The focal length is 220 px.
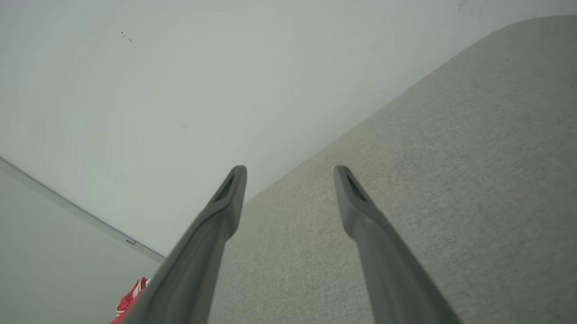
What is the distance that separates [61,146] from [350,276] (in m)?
1.025

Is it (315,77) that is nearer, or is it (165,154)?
(315,77)

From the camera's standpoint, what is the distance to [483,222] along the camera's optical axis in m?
0.176

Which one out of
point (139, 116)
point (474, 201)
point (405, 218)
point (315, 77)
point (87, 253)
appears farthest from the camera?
point (87, 253)

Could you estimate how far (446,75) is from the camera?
0.355m

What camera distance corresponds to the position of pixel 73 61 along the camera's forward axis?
1.967 feet

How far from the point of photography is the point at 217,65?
22.79 inches

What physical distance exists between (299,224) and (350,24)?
0.476 metres

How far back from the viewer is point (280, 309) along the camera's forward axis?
255mm

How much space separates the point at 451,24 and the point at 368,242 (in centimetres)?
65.6

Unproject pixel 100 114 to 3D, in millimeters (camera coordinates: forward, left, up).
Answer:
(674, 588, 145)

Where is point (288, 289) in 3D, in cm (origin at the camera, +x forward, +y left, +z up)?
(26.8, -0.2, -16.0)

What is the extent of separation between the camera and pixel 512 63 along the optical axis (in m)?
0.270

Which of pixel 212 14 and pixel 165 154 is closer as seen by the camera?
pixel 212 14

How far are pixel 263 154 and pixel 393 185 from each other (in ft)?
1.584

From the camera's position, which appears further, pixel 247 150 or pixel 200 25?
pixel 247 150

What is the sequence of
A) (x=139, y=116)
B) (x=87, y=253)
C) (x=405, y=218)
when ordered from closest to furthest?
(x=405, y=218) < (x=139, y=116) < (x=87, y=253)

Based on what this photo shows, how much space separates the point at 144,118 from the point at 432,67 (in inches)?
32.52

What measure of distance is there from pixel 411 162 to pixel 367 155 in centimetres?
7.9

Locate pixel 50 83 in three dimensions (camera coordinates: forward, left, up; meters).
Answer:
(0.636, 0.728, 0.235)

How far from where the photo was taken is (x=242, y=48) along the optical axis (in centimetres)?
55.6

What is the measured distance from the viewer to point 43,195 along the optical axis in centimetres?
81.2

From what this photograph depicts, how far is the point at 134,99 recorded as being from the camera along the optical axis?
0.642 metres
